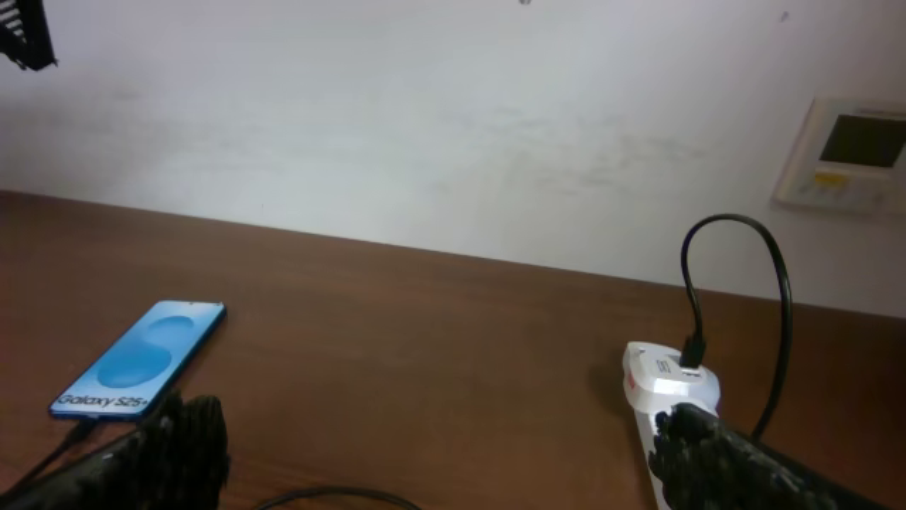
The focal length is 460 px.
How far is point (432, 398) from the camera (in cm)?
40.8
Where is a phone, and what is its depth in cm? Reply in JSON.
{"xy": [111, 394], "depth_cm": 36.8}
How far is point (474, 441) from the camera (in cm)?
36.9
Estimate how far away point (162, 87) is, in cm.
62.1
